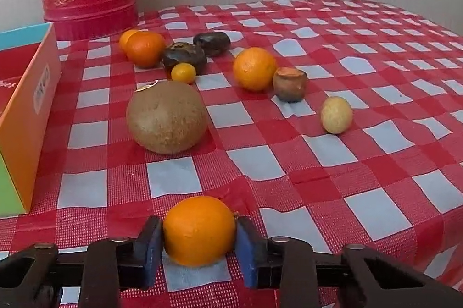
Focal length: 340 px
**Question:** Which of the dark brown fruit at (167, 113) or the small orange fruit at (198, 225) would a ball rolled straight from the camera at constant speed hit first, if aimed at each in turn?
**Answer:** The small orange fruit

**Question:** In a re-render with exponential distance fog, which would show stronger contrast, the dark brown fruit at (167, 113) or the small orange fruit at (198, 225)?
**Answer:** The small orange fruit

**Question:** Say the red-and-white cloth at (417, 182) is blown leftward. Does it drift toward the edge or the middle of the image?
**Answer:** The middle

